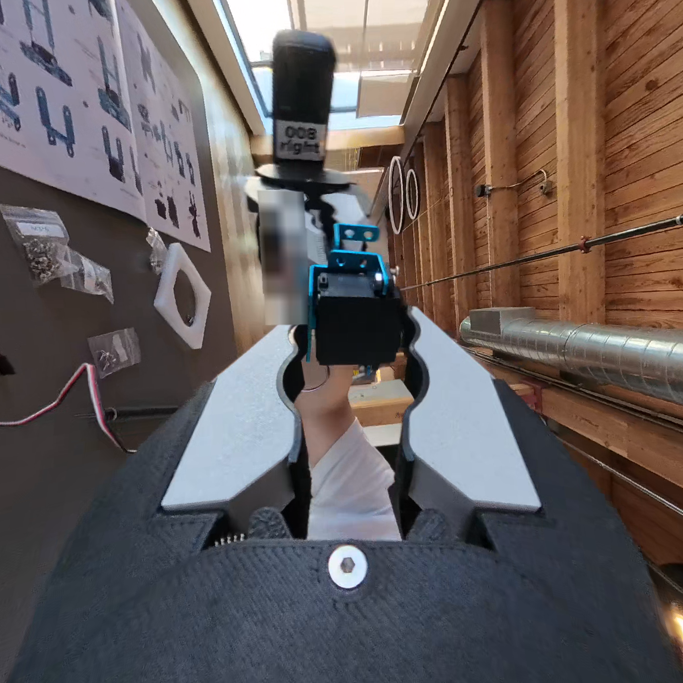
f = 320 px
front-most of the black servo at pixel column 356, row 331, pixel column 194, row 486:
Pixel column 194, row 486
distant one of pixel column 424, row 86, pixel column 348, row 634:
Pixel column 424, row 86
the blue metal bracket at pixel column 347, row 264 camera depth:
146 mm
distance camera to pixel column 90, row 514:
65 mm
nearer item, pixel column 40, row 483 vs pixel column 501, row 194:
Pixel column 40, row 483
measured distance pixel column 40, row 483 to the black servo at pixel column 356, row 331:
286 mm
pixel column 596, row 504 observed depth:
60 mm
